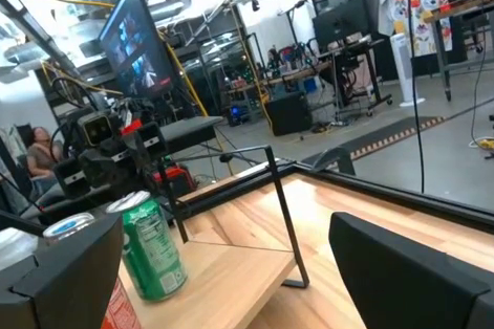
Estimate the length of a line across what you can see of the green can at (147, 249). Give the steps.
Actual span ≈ 12.6 cm
Edge pixels: (127, 196), (166, 296)
Span in the image = √((166 - 127)² + (296 - 196)²) = 107 px
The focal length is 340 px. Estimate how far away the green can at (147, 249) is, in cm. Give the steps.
Distance from the camera = focal length × actual span / span in the image = 340 × 12.6 / 107 = 40.0 cm
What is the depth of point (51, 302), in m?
0.07
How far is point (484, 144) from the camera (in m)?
2.41
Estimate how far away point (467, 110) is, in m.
3.23
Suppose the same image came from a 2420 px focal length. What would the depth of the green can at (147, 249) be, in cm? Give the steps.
Distance from the camera = focal length × actual span / span in the image = 2420 × 12.6 / 107 = 285.0 cm
